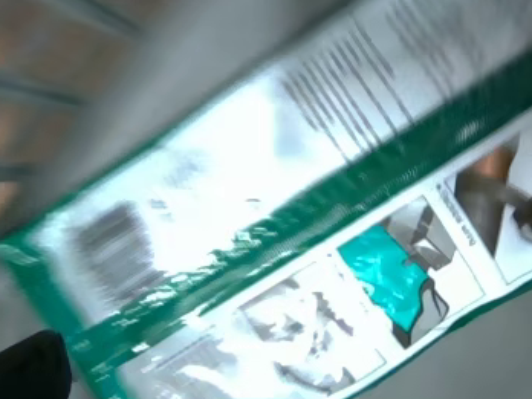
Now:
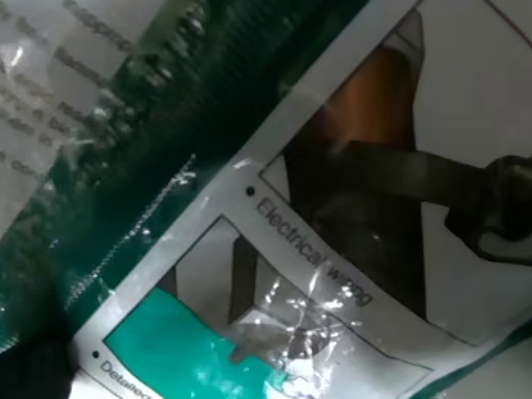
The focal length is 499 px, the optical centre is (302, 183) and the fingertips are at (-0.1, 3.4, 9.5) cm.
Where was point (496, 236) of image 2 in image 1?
[528, 227]
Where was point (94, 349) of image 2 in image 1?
[329, 252]
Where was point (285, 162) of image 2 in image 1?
[455, 176]
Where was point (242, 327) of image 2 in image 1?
[416, 247]
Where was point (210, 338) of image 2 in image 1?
[396, 251]
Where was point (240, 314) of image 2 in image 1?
[417, 240]
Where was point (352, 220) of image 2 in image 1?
[478, 205]
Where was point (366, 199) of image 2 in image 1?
[485, 197]
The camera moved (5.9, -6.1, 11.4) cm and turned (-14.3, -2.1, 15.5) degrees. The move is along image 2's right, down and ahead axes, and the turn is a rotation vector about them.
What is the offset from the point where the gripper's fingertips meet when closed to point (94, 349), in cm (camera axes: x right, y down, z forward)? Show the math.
Match in image 1: (329, 252)
Lens distortion: small
Without the rotation = (329, 252) rotated by (14.3, 2.1, -15.5) degrees = (348, 116)
Shift in x = 348 - 94 = 254 px
Pixels from centre = 348 - 302 = 46 px
Depth = (focal length * move right - pixels from centre * move ahead) / shift = (499 * 5.9 - 46 * 11.4) / 254 = (2944.1 - 524.4) / 254 = 2419.7 / 254 = 9.5 cm
Right of the camera = (x - centre x) * depth / focal length = (94 - 302) * 9.5 / 499 = -4.0 cm
Down from the camera = (y - centre y) * depth / focal length = (349 - 183) * 9.5 / 499 = 3.2 cm
Offset = (right, down, depth) - fingertips = (-4.0, 3.2, 9.5) - (-0.1, 3.4, 9.5) = (-3.9, -0.2, 0.0) cm
Is that point where the fingertips would close? maybe
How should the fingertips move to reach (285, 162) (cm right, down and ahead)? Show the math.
Match in image 1: (455, 176)
Lens distortion: small
Without the rotation = (455, 176) rotated by (14.3, 2.1, -15.5) degrees = (457, 2)
Shift in x = 457 - 285 = 172 px
Pixels from centre = 457 - 302 = 155 px
Depth = (focal length * move right - pixels from centre * move ahead) / shift = (499 * 5.9 - 155 * 11.4) / 172 = (2944.1 - 1767) / 172 = 1177.1 / 172 = 6.8 cm
Right of the camera = (x - centre x) * depth / focal length = (285 - 302) * 6.8 / 499 = -0.2 cm
Down from the camera = (y - centre y) * depth / focal length = (162 - 183) * 6.8 / 499 = -0.3 cm
Offset = (right, down, depth) - fingertips = (-0.2, -0.3, 6.8) - (-0.1, 3.4, 9.5) = (-0.1, -3.7, -2.7) cm
Is that point where the fingertips would close? no
